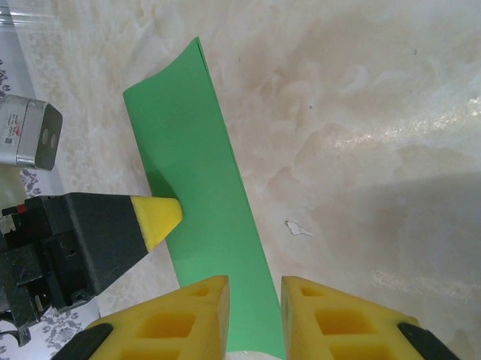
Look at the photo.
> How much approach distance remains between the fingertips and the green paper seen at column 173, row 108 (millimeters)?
About 137 mm.
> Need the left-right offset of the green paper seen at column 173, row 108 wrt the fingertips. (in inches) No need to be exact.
2 in left, more or less.
